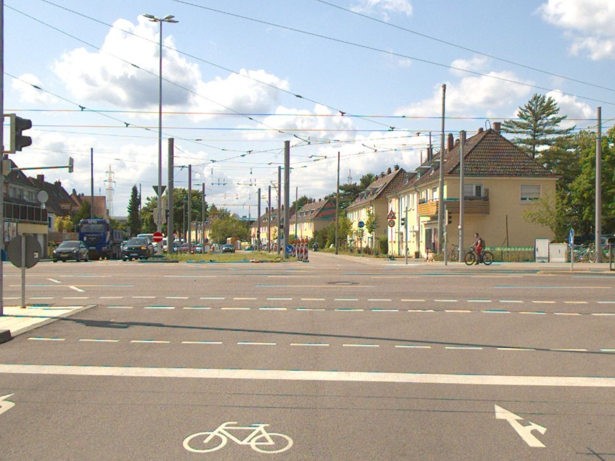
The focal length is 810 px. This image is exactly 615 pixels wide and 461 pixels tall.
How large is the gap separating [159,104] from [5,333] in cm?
4025

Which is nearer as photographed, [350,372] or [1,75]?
[350,372]

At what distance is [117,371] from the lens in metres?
8.79

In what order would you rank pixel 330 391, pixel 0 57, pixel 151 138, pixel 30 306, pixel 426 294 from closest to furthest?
pixel 330 391 < pixel 0 57 < pixel 30 306 < pixel 426 294 < pixel 151 138

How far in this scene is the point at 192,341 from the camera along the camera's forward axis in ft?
36.3

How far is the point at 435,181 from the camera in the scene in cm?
6561

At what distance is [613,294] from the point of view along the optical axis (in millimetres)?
18068

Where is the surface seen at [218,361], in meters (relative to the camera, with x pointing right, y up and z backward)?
(-1.03, -1.45, -9.47)

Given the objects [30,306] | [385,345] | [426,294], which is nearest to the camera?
[385,345]

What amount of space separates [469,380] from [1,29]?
9.65 metres

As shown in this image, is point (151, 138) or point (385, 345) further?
point (151, 138)

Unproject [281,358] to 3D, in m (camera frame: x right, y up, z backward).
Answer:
(-0.31, -1.46, -9.68)

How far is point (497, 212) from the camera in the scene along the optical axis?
62773mm

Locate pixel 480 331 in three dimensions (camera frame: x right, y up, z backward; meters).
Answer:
(2.66, -1.49, -12.26)

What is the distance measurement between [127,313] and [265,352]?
4.88 metres

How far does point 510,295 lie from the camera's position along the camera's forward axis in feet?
58.7

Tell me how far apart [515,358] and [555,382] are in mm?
1455

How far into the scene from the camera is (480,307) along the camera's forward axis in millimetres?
15495

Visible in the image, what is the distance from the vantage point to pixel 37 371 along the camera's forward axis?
8.71m

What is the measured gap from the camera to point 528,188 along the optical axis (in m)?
63.1

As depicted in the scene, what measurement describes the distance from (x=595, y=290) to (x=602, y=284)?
1.64m

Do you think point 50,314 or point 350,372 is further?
point 50,314

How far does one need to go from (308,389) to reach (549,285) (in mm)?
13661
